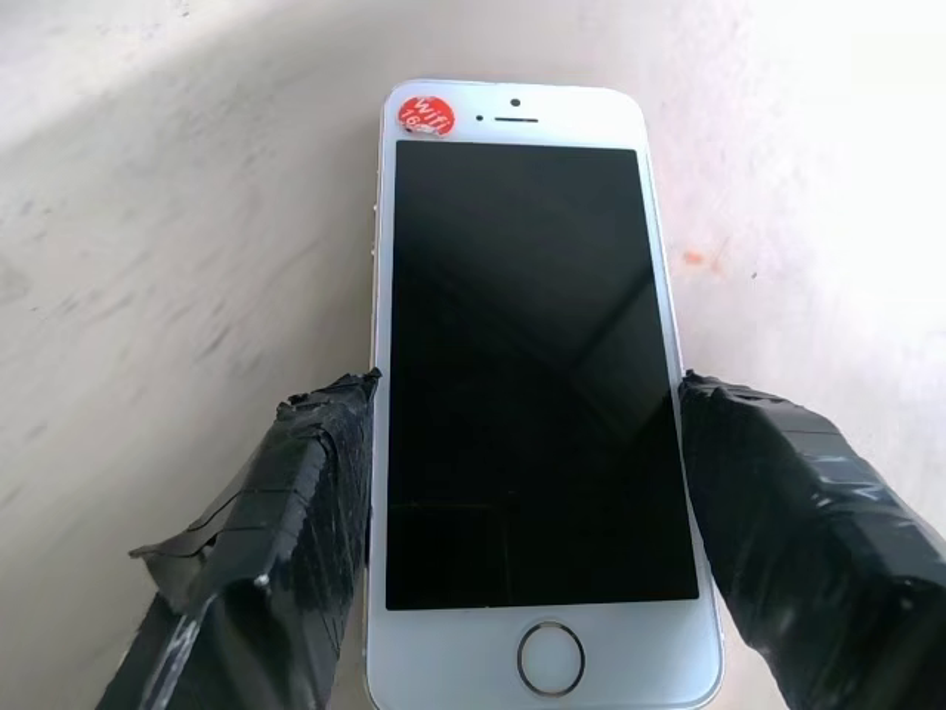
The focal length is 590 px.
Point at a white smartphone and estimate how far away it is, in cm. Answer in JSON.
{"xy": [540, 577], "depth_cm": 8.7}
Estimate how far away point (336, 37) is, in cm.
13.5
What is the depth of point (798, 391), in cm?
11.3
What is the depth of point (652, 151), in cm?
13.2
